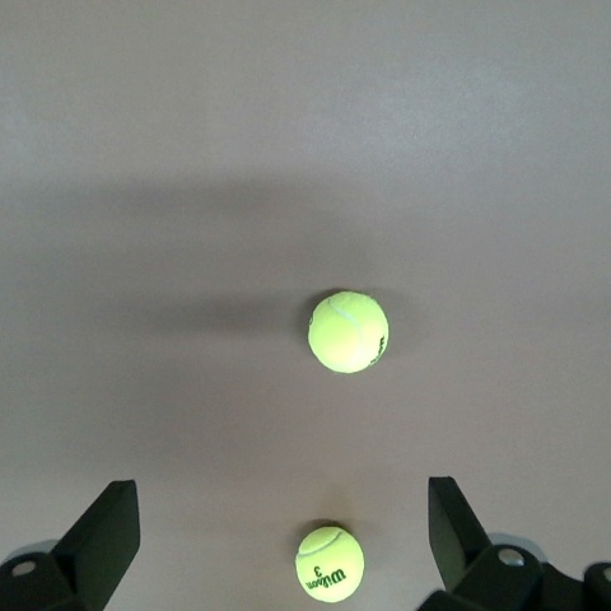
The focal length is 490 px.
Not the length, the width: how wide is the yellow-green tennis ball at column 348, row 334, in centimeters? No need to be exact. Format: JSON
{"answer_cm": 6}
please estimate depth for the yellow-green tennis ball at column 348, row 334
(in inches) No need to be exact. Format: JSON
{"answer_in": 15}
